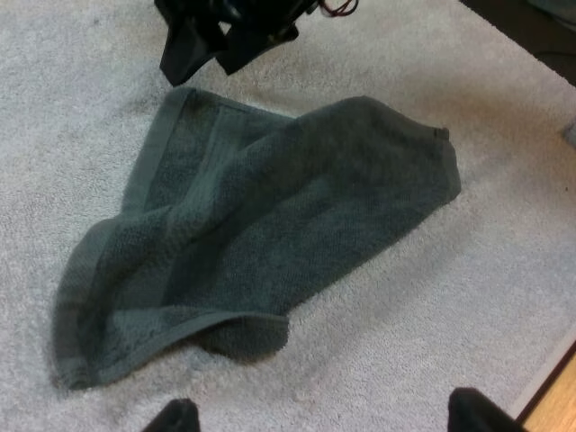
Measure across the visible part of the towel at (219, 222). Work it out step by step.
True size ≈ 30.0 cm
Edge pixels: (75, 247), (460, 182)
Size in pixels = sqrt((460 - 75)^2 + (247 - 182)^2) = 390 px
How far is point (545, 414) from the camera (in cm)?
36.2
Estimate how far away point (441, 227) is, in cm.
42.9
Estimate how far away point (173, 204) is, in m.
0.379
